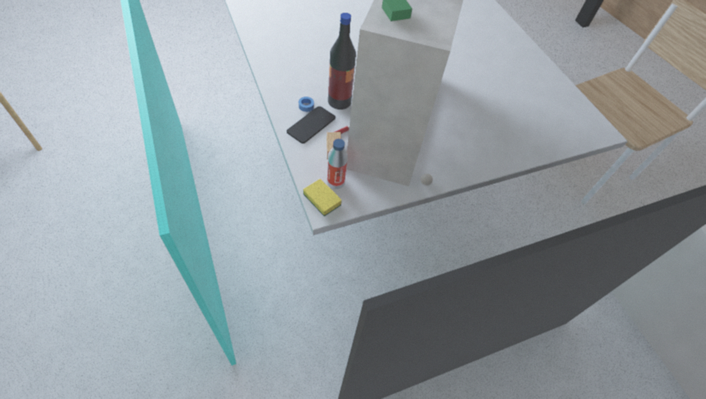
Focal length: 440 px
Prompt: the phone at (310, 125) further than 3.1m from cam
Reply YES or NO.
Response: NO.

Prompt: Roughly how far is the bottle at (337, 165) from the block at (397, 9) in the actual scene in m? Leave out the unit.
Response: 0.40

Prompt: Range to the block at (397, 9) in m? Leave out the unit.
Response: 0.90

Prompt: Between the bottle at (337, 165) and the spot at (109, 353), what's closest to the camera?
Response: bottle at (337, 165)

